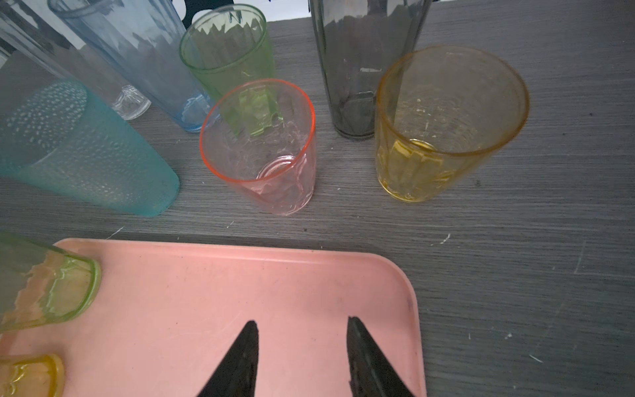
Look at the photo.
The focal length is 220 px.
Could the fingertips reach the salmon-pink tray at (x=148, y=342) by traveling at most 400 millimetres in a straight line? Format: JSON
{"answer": true}
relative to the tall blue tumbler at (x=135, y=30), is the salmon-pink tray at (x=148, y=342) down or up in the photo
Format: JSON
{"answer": "down"}
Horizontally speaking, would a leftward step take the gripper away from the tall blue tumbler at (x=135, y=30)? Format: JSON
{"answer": false}
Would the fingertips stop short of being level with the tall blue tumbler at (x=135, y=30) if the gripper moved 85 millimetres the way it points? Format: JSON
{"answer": true}
